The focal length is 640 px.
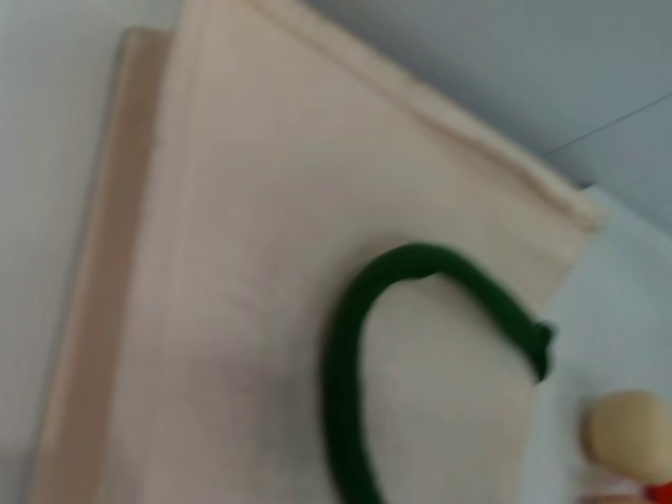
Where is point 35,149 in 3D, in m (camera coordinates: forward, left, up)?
(0.249, 0.113, 0.041)

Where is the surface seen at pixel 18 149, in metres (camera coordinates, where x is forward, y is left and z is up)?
(0.245, 0.118, 0.040)

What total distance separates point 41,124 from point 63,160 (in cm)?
1.6

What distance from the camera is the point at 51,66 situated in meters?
0.26

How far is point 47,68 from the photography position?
0.859ft

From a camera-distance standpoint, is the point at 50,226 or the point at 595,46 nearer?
the point at 50,226

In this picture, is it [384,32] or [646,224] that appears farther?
[646,224]

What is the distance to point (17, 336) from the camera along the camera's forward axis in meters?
0.23

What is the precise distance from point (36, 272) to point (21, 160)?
0.145ft

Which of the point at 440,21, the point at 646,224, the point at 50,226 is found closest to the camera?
the point at 50,226

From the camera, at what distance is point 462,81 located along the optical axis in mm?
441

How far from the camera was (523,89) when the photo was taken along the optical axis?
451 mm

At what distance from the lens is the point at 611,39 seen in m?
0.41

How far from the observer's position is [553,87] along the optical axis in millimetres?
450

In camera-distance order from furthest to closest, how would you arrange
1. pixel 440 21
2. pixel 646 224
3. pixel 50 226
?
pixel 646 224
pixel 440 21
pixel 50 226

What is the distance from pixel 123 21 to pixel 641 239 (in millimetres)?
490

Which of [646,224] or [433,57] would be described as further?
[646,224]

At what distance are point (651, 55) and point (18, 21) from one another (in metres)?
0.38

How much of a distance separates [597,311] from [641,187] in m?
0.14

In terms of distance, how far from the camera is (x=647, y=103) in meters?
0.47

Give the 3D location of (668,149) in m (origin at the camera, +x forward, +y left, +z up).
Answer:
(0.518, -0.272, 0.084)

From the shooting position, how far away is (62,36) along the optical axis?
27.0cm

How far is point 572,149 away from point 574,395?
198 mm
